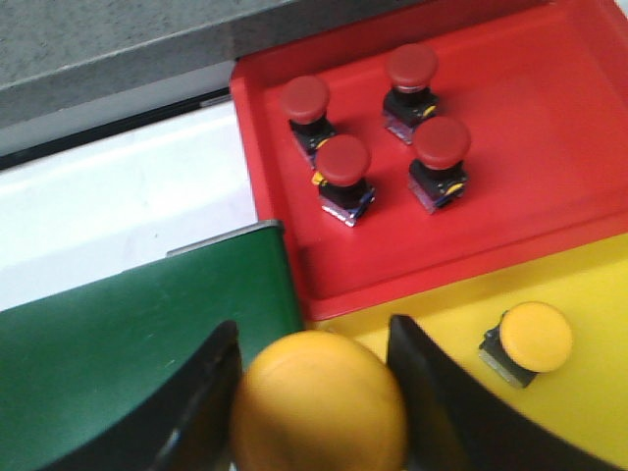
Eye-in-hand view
> Tell me the distance from the viewpoint to point column 410, row 81. Use centimeters.
From the viewpoint of this photo, point column 410, row 81 is 34.8 cm away.
> Checking: how far is point column 477, row 195 from point column 410, row 81, in centimeters?
The actual distance between point column 477, row 195 and point column 410, row 81 is close to 10.4 cm.
> Range to point column 594, row 397, in centimeters?
From the viewpoint of this photo, point column 594, row 397 is 31.1 cm away.
> Estimate how far point column 130, row 65 lies from point column 103, row 156 in the physical scene. Use centimeters.
The vector from point column 103, row 156 to point column 130, row 65 has a length of 10.6 cm.
> Compute the depth of point column 18, row 263 in camera coordinates. Use centimeters.
The camera sees point column 18, row 263 at a depth of 42.4 cm.
> Tell me how far into the scene point column 103, row 156 sits, measured from the camera. Use centimeters.
From the lens, point column 103, row 156 is about 45.5 cm away.
> Checking: how far is point column 171, row 75 from my camera right now, in centimeters?
The z-distance from the camera to point column 171, row 75 is 40.5 cm.
> Determine whether point column 130, row 65 is positioned at a distance of less than 20 cm from the camera. Yes or no?
No.
